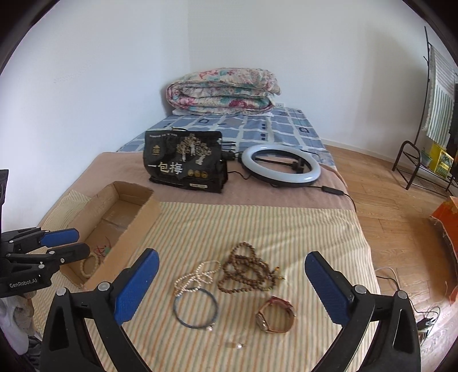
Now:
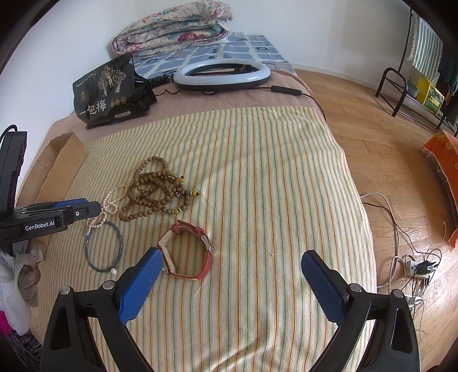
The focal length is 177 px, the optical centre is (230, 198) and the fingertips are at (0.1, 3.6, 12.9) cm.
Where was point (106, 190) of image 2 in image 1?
[195, 260]
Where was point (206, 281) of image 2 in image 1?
[287, 334]
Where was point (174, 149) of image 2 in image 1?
[259, 239]
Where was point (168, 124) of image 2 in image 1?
[248, 212]
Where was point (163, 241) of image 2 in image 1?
[262, 310]
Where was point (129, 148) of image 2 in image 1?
[213, 225]
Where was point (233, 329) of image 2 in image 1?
[302, 362]
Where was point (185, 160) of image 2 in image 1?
[269, 250]
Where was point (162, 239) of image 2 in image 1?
[262, 309]
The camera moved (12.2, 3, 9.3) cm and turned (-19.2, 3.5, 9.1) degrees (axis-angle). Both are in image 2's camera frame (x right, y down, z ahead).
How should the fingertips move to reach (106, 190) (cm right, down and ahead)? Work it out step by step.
Match in image 1: (195, 260)
Lens distortion: too large to triangulate
Depth ≈ 22.5 cm
Right of the camera ≈ -19.4 cm
Down from the camera ≈ -1.4 cm
From the fingertips = (right, down, depth) - fingertips = (-19.4, -1.4, 22.5) - (0.1, 3.6, 12.9) = (-19.5, -5.0, 9.6) cm
If I closed now, would that point be between the fingertips? no
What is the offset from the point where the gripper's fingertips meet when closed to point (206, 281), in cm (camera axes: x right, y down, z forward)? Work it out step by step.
Match in image 1: (287, 334)
Lens distortion: too large to triangulate
Depth ≈ 16.3 cm
Right of the camera ≈ -2.4 cm
Down from the camera ≈ 8.3 cm
From the fingertips = (right, down, depth) - fingertips = (-2.4, 8.3, 16.3) - (0.1, 3.6, 12.9) = (-2.5, 4.7, 3.4) cm
If I closed now, would that point be between the fingertips? no
